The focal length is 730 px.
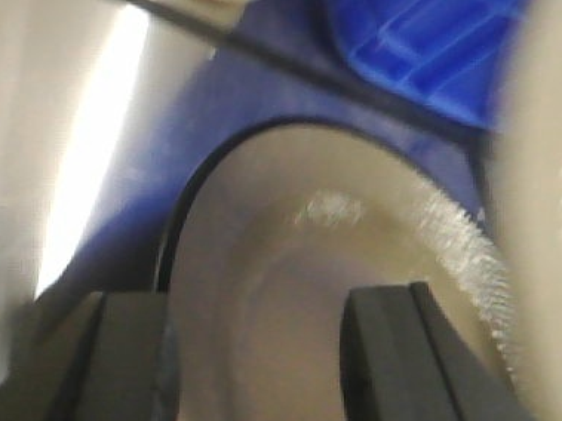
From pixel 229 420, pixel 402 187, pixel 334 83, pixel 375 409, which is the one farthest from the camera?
pixel 334 83

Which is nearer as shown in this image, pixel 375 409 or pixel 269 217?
pixel 375 409

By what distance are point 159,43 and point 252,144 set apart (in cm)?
11.6

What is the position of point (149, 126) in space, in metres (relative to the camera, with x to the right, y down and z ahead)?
(-0.060, -0.038, 0.330)

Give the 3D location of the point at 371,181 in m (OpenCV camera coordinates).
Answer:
(0.040, -0.013, 0.322)

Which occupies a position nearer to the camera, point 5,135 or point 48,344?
point 48,344

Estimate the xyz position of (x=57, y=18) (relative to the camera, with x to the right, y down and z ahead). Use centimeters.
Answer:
(-10.2, -8.7, 32.8)

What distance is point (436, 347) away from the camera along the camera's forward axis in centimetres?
10.1

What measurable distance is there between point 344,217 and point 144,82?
0.114m

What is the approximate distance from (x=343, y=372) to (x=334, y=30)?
35.7cm

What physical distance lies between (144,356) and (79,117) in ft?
0.738

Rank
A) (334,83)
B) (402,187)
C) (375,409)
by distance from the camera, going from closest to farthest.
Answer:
1. (375,409)
2. (402,187)
3. (334,83)

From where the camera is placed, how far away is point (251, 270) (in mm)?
272

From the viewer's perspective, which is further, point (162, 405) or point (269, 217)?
point (269, 217)

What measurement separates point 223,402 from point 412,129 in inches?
11.29

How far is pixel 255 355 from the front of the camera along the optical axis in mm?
261

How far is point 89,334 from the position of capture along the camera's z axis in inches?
4.08

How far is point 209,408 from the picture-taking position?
0.234 meters

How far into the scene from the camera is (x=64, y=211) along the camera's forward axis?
0.282m

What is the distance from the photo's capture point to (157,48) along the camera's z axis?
14.05 inches

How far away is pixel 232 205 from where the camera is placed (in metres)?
0.263

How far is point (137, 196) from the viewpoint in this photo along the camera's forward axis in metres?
0.309

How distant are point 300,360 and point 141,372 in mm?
183
